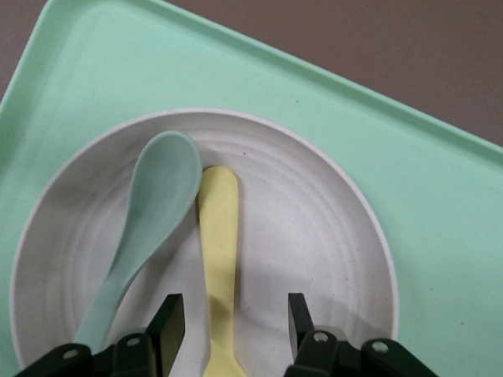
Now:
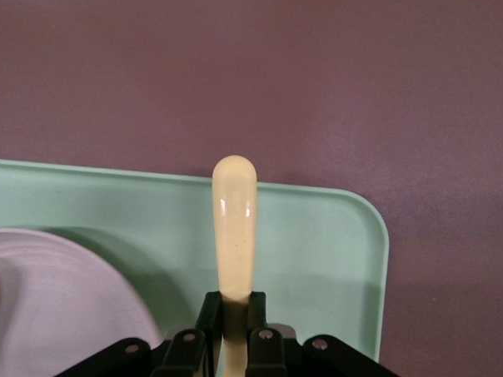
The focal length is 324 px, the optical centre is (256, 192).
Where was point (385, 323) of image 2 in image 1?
out of view
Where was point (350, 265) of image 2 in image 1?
out of view
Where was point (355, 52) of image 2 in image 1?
out of view
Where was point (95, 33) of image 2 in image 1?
out of view
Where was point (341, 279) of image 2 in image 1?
out of view
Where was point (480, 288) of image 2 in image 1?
out of view
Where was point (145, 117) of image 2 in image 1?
[426, 52]
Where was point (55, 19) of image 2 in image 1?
out of view
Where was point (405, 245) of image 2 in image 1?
out of view
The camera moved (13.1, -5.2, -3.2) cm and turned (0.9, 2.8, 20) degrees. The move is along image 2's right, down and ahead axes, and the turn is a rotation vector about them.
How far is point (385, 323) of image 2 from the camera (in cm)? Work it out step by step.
Match in image 1: out of view, so can't triangulate
Depth ≈ 21.2 cm
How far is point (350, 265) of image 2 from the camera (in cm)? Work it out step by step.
Match in image 1: out of view, so can't triangulate
Depth ≈ 21.1 cm
